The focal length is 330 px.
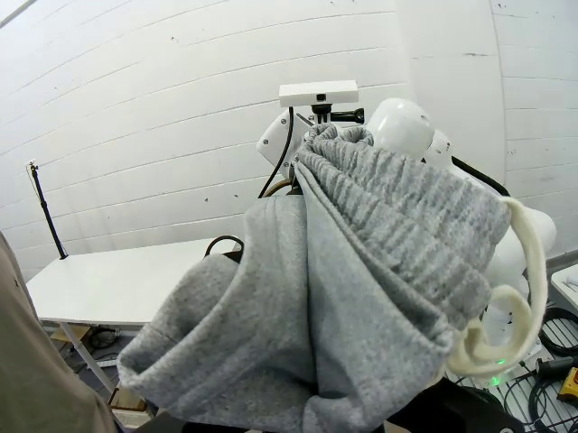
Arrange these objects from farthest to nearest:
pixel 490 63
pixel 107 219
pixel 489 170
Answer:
pixel 107 219 → pixel 489 170 → pixel 490 63

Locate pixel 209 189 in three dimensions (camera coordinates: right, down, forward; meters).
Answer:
(-0.446, -0.174, 1.808)

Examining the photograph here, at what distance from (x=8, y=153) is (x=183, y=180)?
147.7cm

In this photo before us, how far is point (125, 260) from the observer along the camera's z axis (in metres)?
1.364

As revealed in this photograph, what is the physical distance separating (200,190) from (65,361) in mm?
1684

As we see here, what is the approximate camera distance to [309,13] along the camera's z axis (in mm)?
1500

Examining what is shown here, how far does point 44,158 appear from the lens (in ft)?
5.734

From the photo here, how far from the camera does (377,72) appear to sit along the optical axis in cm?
157.4

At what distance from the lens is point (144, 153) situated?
5.734 feet

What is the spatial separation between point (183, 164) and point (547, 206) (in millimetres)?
2360

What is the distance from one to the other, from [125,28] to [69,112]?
630 mm

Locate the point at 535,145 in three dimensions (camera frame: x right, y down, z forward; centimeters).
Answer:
(153.9, -46.7, 158.5)

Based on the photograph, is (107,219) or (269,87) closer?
(269,87)

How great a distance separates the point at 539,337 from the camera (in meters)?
0.702

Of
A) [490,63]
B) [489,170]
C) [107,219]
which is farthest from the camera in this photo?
[107,219]

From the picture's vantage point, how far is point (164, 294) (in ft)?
3.477

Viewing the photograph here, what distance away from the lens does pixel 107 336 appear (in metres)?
2.127

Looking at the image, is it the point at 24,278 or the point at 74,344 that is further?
the point at 24,278

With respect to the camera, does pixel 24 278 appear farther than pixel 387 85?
Yes

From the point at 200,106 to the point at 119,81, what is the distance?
21.12 inches

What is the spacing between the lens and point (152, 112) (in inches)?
65.82

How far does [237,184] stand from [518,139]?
171.4 centimetres

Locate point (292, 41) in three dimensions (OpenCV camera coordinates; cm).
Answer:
(2.2, -94.7, 155.6)
